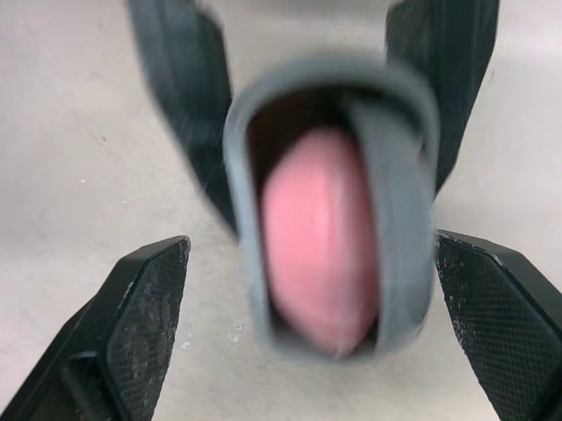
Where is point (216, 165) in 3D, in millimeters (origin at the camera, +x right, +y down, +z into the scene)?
(-13, -10, 72)

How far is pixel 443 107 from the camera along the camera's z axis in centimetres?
7.2

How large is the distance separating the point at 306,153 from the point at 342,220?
0.015 m

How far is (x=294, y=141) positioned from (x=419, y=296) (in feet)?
0.140

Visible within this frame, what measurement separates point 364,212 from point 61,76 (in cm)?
15.2

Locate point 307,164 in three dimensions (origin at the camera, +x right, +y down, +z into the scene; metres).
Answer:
(0.005, -0.009, 0.064)

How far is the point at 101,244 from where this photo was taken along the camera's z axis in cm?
14.3

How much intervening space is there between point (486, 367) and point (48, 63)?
0.629 feet

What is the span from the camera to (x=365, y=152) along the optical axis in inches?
2.42

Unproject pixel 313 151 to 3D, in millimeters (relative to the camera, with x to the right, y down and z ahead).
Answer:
(6, -11, 65)

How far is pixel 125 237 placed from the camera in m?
0.143

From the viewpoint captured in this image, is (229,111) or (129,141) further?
(129,141)

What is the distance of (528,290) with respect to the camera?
6.3 centimetres

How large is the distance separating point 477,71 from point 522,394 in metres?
0.065

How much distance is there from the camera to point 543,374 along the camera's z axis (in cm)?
5.8

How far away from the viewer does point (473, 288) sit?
78mm

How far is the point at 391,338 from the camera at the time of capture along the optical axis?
75mm

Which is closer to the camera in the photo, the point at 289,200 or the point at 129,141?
the point at 289,200

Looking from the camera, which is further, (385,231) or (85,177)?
(85,177)

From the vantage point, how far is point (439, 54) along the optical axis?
0.069 meters

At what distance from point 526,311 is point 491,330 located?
1.2cm
